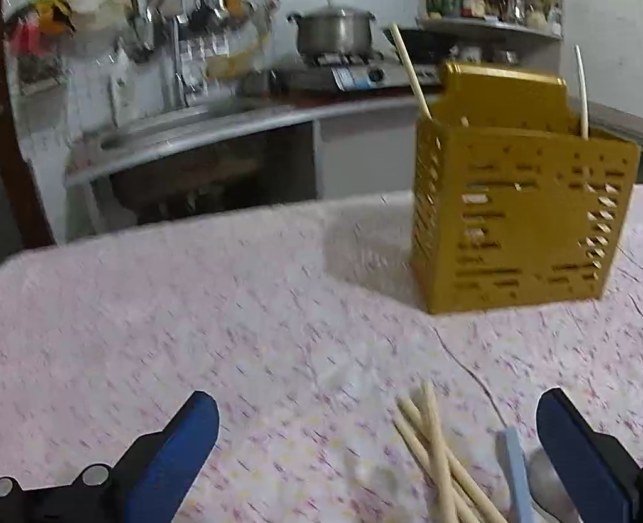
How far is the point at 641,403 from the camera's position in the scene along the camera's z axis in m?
0.162

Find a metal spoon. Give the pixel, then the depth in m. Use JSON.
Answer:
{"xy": [555, 498], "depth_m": 0.127}

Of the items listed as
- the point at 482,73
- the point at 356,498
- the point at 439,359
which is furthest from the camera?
the point at 482,73

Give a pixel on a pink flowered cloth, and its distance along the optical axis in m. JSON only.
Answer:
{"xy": [187, 339], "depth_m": 0.249}

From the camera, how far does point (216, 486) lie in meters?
0.159

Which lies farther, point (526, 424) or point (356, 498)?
point (526, 424)

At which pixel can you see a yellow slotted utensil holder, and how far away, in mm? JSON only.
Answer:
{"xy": [522, 213], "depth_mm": 217}

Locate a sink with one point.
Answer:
(199, 124)

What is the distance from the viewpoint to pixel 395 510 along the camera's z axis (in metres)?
0.144

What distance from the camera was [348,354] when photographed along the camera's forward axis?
0.752 ft

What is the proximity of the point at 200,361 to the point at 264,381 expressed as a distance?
0.047m

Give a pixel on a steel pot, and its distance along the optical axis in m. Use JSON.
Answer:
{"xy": [335, 31], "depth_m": 1.026}

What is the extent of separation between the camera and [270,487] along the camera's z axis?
0.158 metres

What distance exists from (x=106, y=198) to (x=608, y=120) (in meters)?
1.510

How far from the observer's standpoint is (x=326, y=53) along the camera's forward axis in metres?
1.074

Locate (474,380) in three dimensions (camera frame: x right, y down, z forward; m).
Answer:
(0.086, 0.068, 0.201)

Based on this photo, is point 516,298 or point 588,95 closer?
point 516,298

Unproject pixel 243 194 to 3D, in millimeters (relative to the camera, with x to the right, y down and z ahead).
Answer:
(-266, -227, 1295)

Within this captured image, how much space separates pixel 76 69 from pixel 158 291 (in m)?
1.145

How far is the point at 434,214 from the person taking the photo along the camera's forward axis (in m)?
0.233

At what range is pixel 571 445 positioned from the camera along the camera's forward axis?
0.074 metres

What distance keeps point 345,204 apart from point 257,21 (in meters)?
1.168
